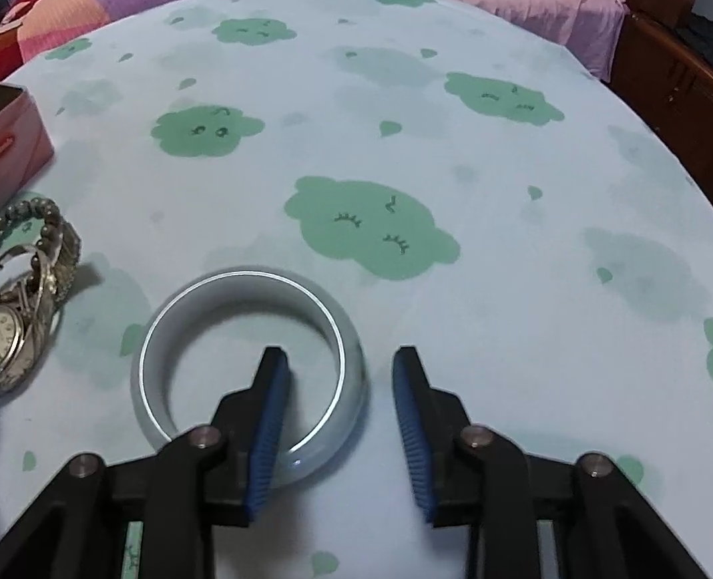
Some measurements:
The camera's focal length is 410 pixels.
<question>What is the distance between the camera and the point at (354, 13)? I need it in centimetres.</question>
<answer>about 26.2cm</answer>
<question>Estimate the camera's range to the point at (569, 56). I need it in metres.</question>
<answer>about 0.239m</answer>
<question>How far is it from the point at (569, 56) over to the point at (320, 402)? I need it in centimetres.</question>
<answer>about 29.3cm</answer>
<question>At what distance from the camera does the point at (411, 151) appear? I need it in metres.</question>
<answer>about 0.180m</answer>
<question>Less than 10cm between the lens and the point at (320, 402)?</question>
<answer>no</answer>
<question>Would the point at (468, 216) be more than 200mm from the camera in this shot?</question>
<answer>no</answer>
